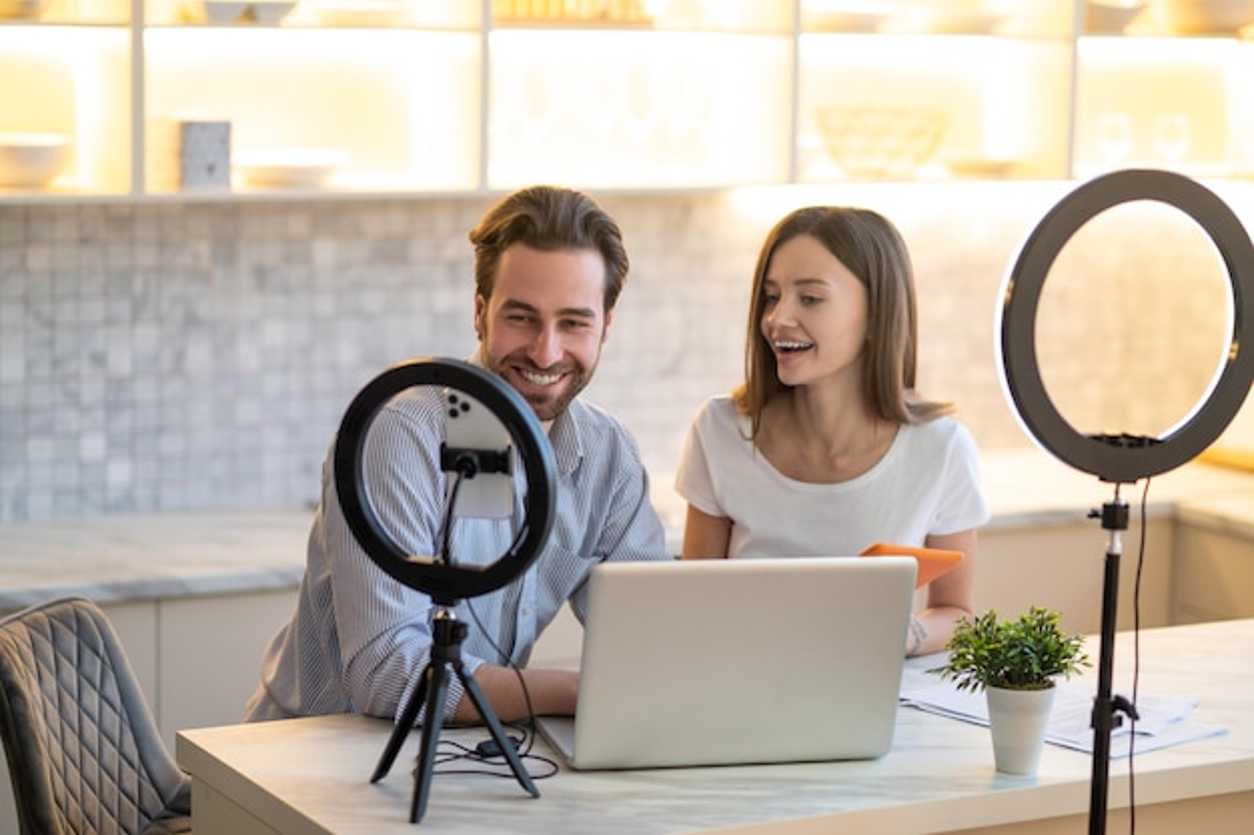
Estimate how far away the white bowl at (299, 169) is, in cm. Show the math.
Opposite edges: (234, 164), (347, 164)
Actual size ≈ 21.8 cm
Apparent size = 347 − 234 = 113 px
Focal length ≈ 2100 px
Depth = focal length × actual size / apparent size = 2100 × 21.8 / 113 = 405.1 cm
